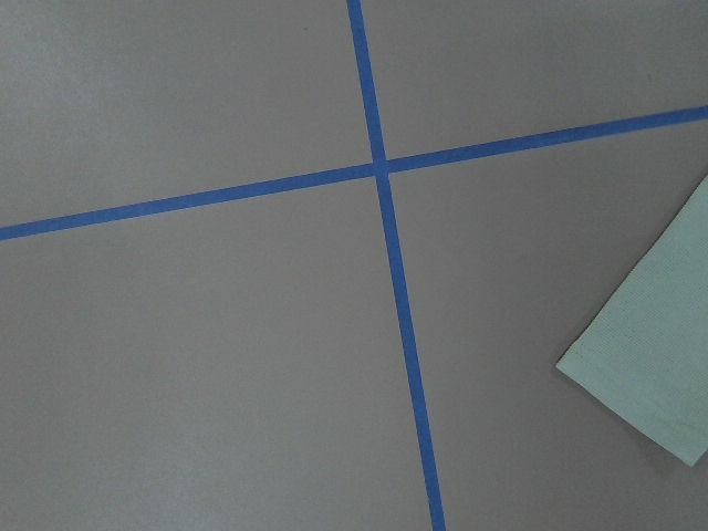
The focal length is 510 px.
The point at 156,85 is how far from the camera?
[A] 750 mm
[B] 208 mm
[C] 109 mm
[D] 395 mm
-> D
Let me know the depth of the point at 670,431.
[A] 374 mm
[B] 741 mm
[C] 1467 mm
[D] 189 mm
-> A
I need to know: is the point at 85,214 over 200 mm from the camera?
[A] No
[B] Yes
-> B
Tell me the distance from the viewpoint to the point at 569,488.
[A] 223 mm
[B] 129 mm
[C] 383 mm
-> C
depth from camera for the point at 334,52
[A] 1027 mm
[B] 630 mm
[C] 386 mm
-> C
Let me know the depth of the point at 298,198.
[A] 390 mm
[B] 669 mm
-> A
